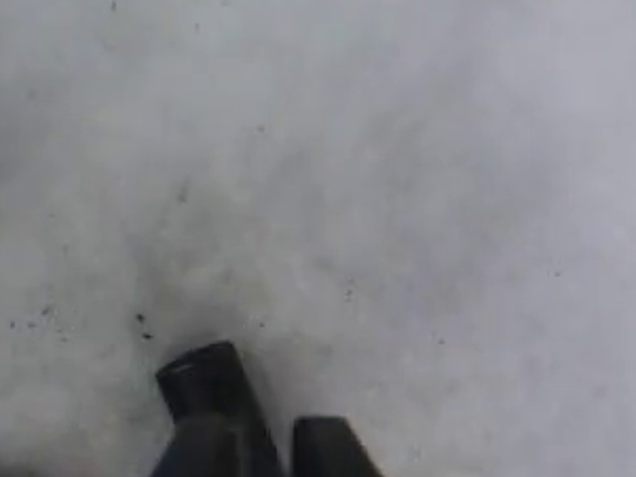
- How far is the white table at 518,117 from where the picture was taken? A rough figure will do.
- 26 cm
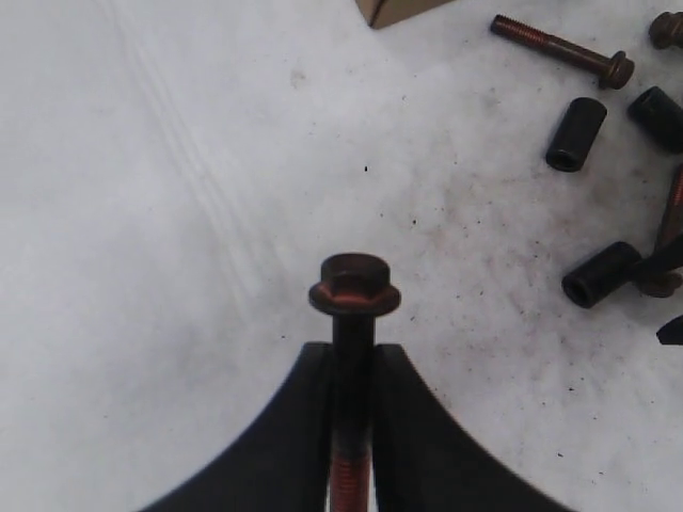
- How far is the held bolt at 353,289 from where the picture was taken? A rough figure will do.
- 10 cm
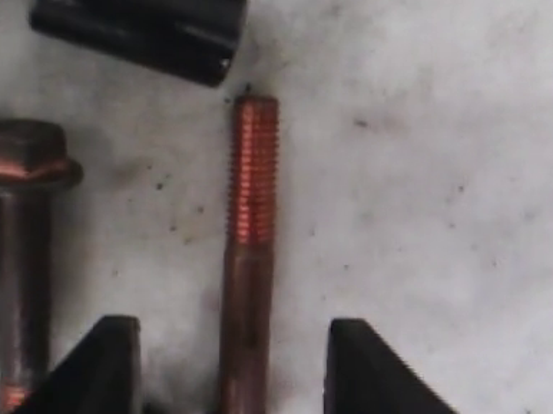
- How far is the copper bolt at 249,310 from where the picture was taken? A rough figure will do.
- 13 cm
